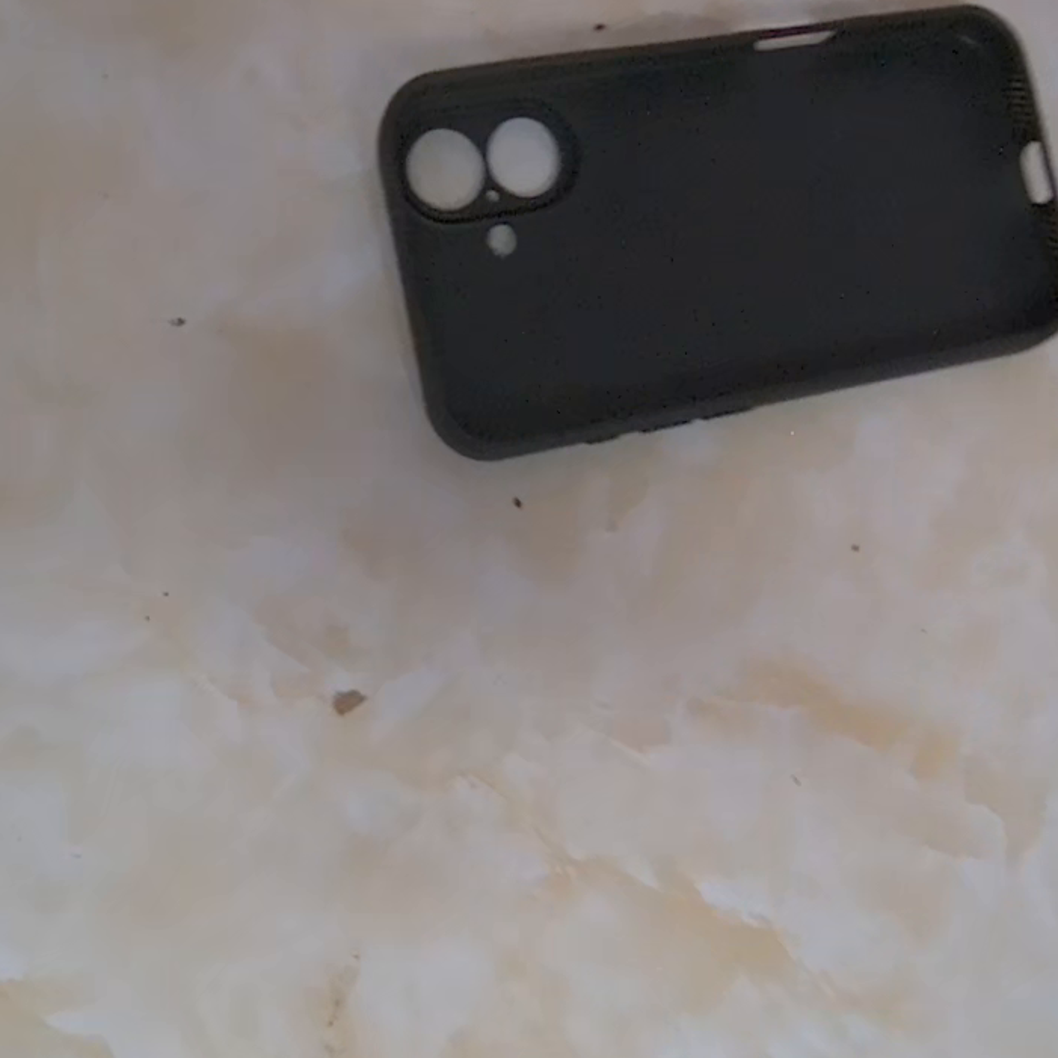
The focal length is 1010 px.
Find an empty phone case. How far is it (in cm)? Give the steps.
Location: (728, 224)
Opposite edges: (399, 278), (1052, 157)
Apparent size = √((1052 − 399)² + (278 − 157)²) = 664 px
True size ≈ 15.3 cm
Distance from the camera = focal length × true size / apparent size = 1010 × 15.3 / 664 = 23.3 cm
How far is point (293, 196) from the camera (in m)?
0.211
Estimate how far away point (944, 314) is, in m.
0.225
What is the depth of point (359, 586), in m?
0.206
